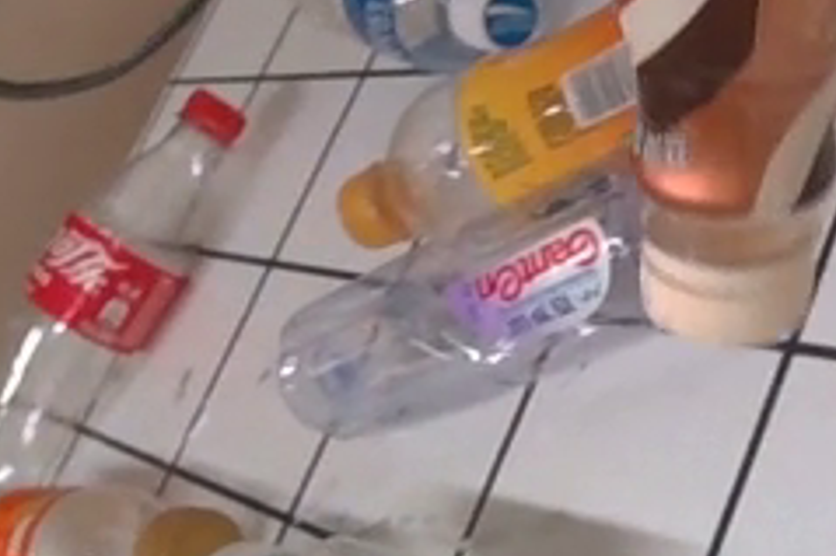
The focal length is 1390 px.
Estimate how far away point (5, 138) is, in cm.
82.2
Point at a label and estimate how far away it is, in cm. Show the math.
Location: (113, 295)
Opposite edges: (44, 255), (162, 322)
Size in pixels = sqrt((162 - 44)^2 + (322 - 255)^2) = 136 px
Actual size: about 6.2 cm
Distance from the camera = focal length * actual size / size in pixels = 1390 * 6.2 / 136 = 63.4 cm
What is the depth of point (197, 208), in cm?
67.8
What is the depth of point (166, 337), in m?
0.660
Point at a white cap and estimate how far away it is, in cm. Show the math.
Location: (494, 8)
Opposite edges: (449, 10), (536, 10)
Size in pixels = 536 - 449 = 87 px
Actual size: about 3.3 cm
Distance from the camera = focal length * actual size / size in pixels = 1390 * 3.3 / 87 = 52.7 cm
